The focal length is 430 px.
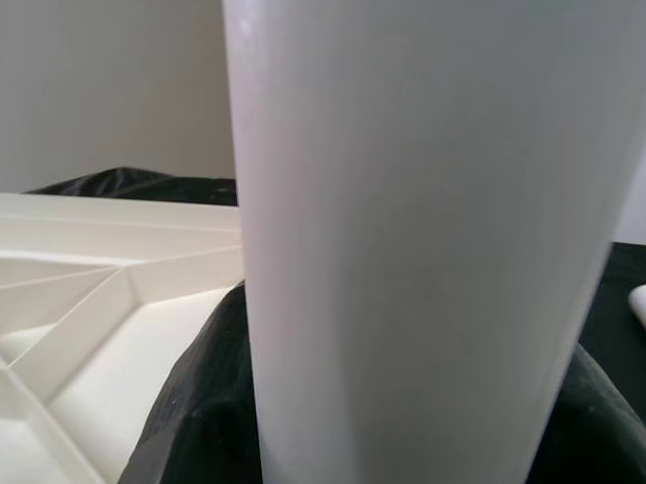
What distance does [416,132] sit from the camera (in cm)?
4.2

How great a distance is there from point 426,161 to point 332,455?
40 millimetres

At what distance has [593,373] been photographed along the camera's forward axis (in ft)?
0.21

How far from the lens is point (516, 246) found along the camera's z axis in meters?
0.05

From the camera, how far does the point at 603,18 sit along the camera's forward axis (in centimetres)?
4.0

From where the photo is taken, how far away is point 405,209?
0.147 ft

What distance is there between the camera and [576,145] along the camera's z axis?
0.04 metres

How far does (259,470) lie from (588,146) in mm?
61

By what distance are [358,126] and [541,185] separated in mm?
21

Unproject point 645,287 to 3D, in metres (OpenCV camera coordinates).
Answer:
(0.271, 0.038, 0.351)

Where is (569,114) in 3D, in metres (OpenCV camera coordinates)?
(0.026, -0.013, 0.043)

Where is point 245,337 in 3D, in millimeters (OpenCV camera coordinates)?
(-12, 15, 65)

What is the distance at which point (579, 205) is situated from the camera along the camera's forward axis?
0.05 metres

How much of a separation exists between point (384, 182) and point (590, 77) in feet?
0.08

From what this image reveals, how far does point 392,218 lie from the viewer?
0.149ft

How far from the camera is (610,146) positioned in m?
0.05

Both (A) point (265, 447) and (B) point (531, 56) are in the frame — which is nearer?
(B) point (531, 56)

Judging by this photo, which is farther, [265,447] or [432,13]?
[265,447]
